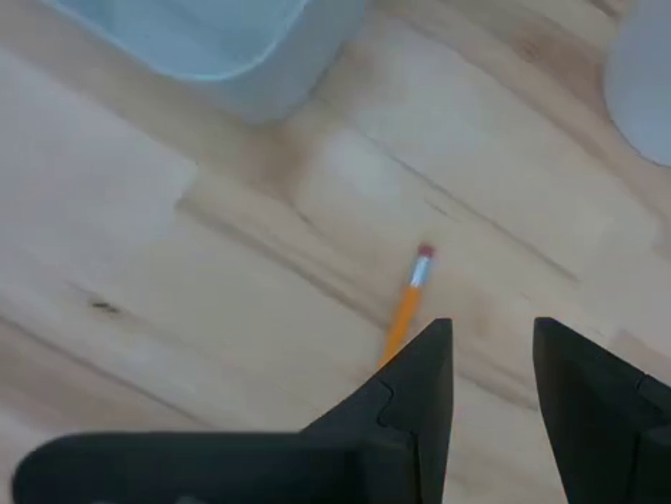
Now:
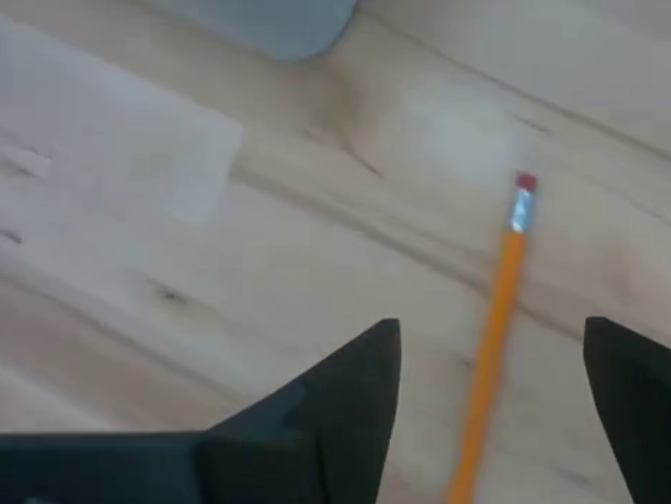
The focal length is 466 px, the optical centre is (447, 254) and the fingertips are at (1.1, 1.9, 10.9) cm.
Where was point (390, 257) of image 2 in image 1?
[313, 294]
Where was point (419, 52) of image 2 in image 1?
[354, 133]
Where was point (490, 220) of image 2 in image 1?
[394, 275]
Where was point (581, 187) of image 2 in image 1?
[464, 259]
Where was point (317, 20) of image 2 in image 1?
[276, 93]
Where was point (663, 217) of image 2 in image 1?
[514, 285]
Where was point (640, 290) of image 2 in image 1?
[493, 334]
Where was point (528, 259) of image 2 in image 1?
[421, 307]
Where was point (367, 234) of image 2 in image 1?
[297, 274]
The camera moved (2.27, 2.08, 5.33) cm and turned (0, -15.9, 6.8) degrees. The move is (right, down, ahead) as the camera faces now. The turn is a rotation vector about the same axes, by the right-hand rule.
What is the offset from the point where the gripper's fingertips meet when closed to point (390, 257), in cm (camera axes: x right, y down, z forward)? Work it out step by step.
In image 1: (313, 294)
Lens distortion: small
With the camera's turn undone = (313, 294) rotated by (0, 15.9, -6.8) degrees = (451, 300)
Parallax in x = 451 - 390 = 61 px
Pixels from centre = 451 - 447 = 4 px
Depth = (focal length * move right - pixels from centre * move ahead) / parallax = (466 * 2.27 - 4 * 5.33) / 61 = (1057.82 - 21.32) / 61 = 1036.5 / 61 = 17.0 cm
Right of the camera = (x - centre x) * depth / focal length = (390 - 447) * 17.0 / 466 = -2.1 cm
Down from the camera = (y - centre y) * depth / focal length = (257 - 254) * 17.0 / 466 = 0.1 cm
From the fingertips = (right, down, depth) - fingertips = (-2.1, 0.1, 17.0) - (1.1, 1.9, 10.9) = (-3.2, -1.8, 6.1) cm
Between the fingers? no
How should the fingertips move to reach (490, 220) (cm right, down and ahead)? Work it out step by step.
In image 1: (394, 275)
Lens distortion: small
With the camera's turn undone = (394, 275) rotated by (0, 15.9, -6.8) degrees = (527, 274)
Parallax in y = 274 - 220 = 54 px
Pixels from centre = 274 - 254 = 20 px
Depth = (focal length * move down - pixels from centre * move ahead) / parallax = (466 * 2.08 - 20 * 5.33) / 54 = (969.28 - 106.6) / 54 = 862.68 / 54 = 16.0 cm
Right of the camera = (x - centre x) * depth / focal length = (490 - 447) * 16.0 / 466 = 1.5 cm
Down from the camera = (y - centre y) * depth / focal length = (220 - 254) * 16.0 / 466 = -1.2 cm
From the fingertips = (right, down, depth) - fingertips = (1.5, -1.2, 16.0) - (1.1, 1.9, 10.9) = (0.4, -3.1, 5.1) cm
Between the fingers? no
